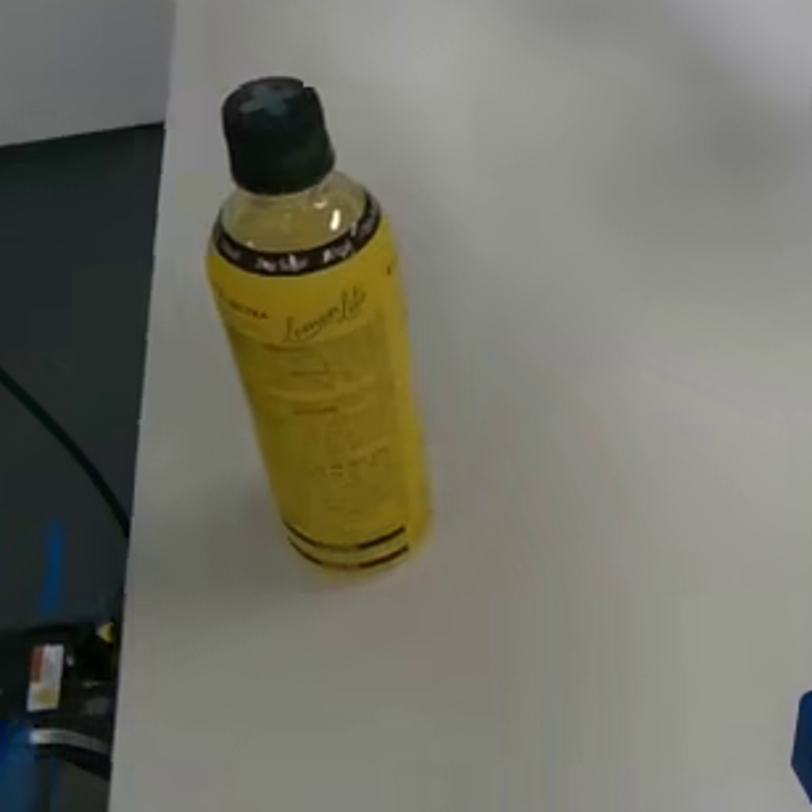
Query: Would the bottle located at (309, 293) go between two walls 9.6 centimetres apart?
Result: yes
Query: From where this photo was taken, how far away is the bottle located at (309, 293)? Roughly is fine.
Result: 32 centimetres or so.
